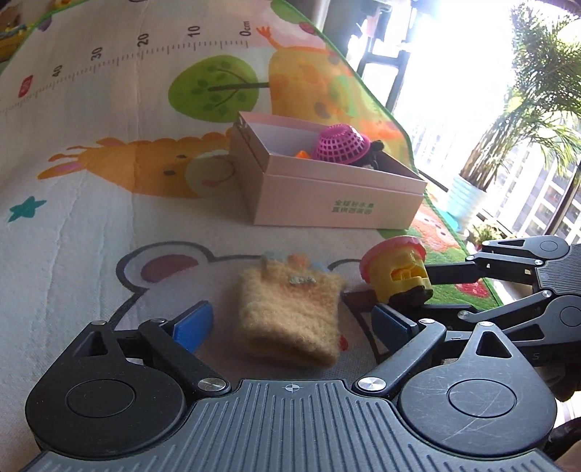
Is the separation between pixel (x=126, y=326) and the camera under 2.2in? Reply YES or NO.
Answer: NO
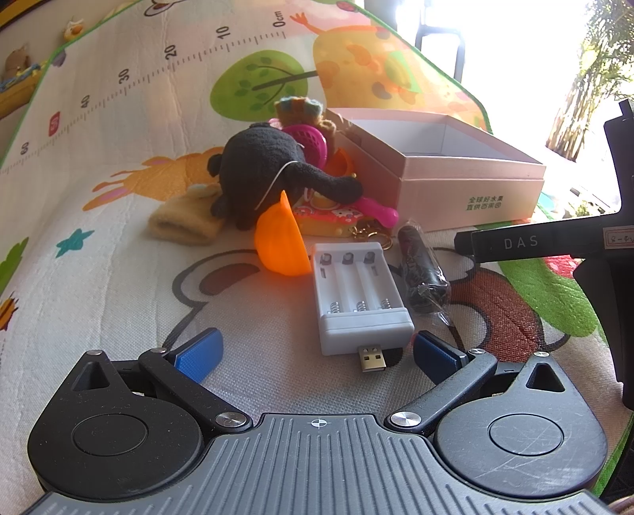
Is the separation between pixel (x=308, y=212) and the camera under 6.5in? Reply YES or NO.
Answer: NO
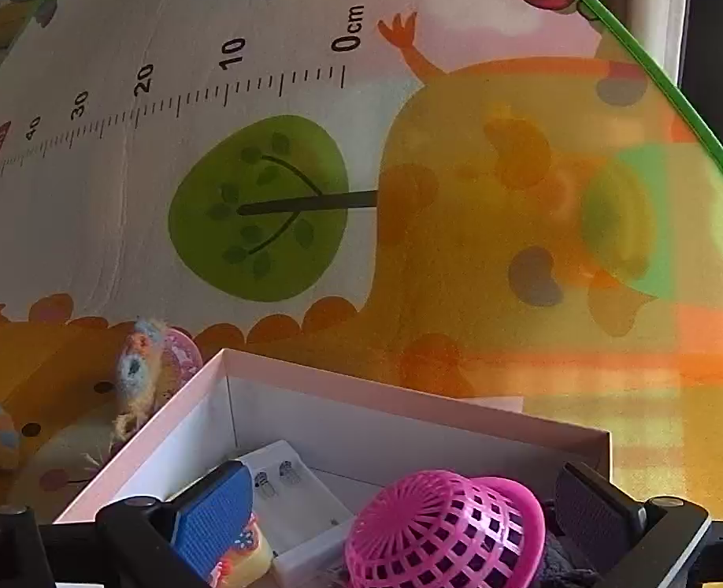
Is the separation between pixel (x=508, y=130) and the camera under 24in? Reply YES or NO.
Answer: YES
